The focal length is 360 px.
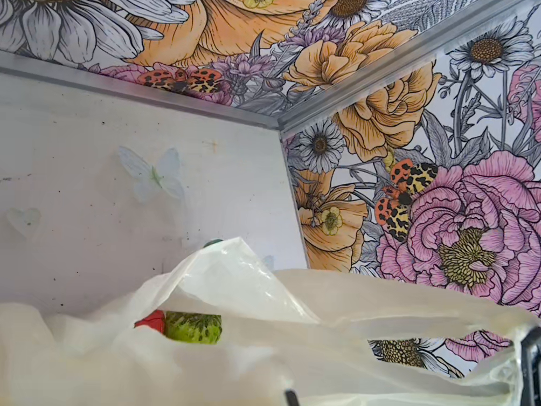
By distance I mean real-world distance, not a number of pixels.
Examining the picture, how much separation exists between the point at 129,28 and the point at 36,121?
0.16 meters

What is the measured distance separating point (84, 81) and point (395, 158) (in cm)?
56.8

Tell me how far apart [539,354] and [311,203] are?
0.70 metres

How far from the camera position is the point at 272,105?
0.81 meters

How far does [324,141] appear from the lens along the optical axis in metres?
0.85

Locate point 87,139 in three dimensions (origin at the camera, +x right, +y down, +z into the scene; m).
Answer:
(-0.253, -0.081, 0.510)

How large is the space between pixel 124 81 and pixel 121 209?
207 mm

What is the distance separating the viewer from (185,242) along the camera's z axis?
0.58 m

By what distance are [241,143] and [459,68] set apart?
0.43 m

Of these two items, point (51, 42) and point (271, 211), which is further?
point (271, 211)

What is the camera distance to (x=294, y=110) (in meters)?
0.85

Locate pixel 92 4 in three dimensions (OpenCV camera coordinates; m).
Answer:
(-0.210, -0.219, 0.437)

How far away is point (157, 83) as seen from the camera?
0.63 m

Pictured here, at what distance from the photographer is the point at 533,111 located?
58.2 cm

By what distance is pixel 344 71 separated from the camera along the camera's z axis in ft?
2.43

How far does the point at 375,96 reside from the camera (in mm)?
762

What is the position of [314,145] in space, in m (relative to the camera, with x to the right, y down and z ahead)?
(0.106, -0.128, 0.866)

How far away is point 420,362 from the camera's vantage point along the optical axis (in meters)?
0.71

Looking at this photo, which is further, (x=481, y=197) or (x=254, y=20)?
(x=481, y=197)

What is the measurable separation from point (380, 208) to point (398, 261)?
10.8 centimetres

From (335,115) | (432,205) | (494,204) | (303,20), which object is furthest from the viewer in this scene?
(335,115)

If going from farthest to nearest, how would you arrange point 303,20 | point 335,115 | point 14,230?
point 335,115 → point 303,20 → point 14,230

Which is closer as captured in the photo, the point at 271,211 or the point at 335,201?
the point at 271,211
